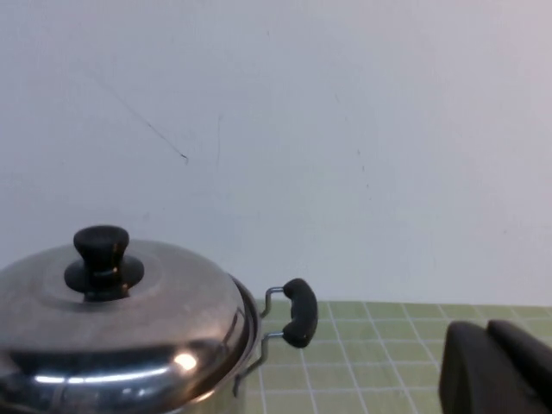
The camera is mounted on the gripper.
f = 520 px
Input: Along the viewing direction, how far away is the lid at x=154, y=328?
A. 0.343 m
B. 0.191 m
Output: A
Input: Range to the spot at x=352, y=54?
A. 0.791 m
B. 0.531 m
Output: B
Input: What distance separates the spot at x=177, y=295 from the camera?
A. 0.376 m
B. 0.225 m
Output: A
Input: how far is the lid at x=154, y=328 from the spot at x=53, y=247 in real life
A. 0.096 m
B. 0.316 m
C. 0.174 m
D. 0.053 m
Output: B
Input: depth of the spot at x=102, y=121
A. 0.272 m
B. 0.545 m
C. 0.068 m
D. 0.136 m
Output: B
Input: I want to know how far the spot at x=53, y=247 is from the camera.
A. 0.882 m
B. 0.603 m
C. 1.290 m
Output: B
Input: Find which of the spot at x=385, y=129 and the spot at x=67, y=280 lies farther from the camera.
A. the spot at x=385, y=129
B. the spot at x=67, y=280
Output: A
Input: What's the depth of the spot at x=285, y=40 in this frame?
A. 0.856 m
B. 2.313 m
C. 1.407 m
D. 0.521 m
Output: D
